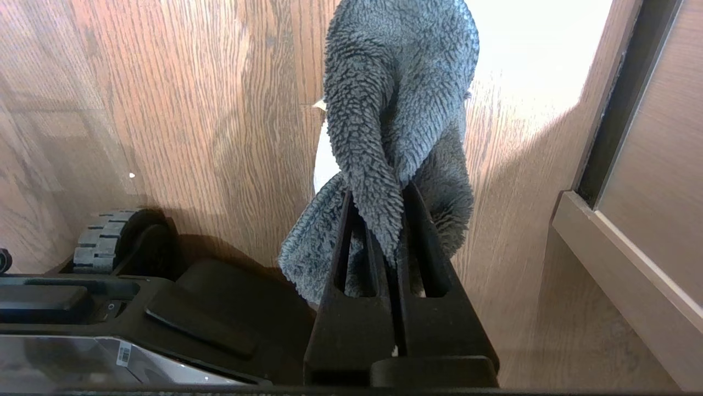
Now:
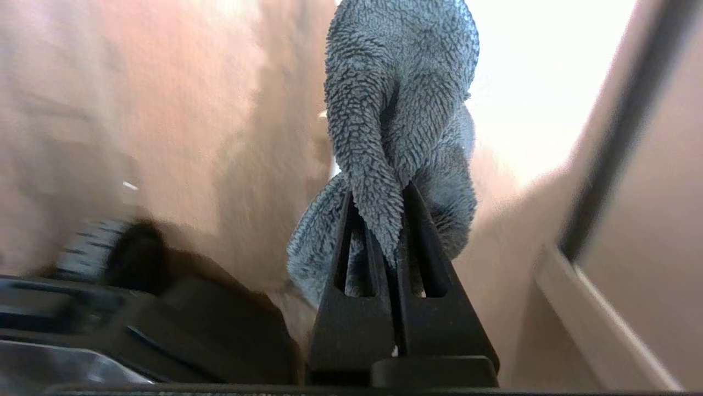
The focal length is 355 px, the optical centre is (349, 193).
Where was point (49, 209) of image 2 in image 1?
[58, 208]
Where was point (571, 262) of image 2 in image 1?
[592, 207]
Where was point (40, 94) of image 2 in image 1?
[27, 91]
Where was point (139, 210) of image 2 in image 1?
[145, 198]
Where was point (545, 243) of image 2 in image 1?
[562, 190]
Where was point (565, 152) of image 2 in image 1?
[577, 90]
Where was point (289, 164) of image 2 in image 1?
[288, 136]
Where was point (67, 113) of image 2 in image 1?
[57, 108]
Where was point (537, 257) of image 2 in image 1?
[553, 205]
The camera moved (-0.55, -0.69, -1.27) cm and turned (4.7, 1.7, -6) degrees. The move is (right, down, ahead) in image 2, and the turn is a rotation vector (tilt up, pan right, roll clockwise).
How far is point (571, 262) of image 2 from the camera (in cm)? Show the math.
Same point in image 1: (592, 207)
Lens distortion: small
Corrected for the turn = (592, 207) rotated by (-4.7, -1.7, 6) degrees = (575, 260)
Shift in x = 575 − 571 = 4 px, too small to triangulate
Depth ≈ 47.2 cm
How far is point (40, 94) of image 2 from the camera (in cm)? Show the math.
Same point in image 1: (27, 91)
Lens distortion: small
Corrected for the turn = (27, 91) rotated by (-4.7, -1.7, 6) degrees = (27, 86)
Shift in x = 27 − 40 = -13 px
Pixels from centre = 27 − 349 = -322 px
Depth = (focal length × move right − pixels from centre × move ahead) / shift = (355 × (-0.55) − (-322) × (-1.27)) / (-13) = (-195.25 − 408.94) / (-13) = -604.19 / (-13) = 46.5 cm
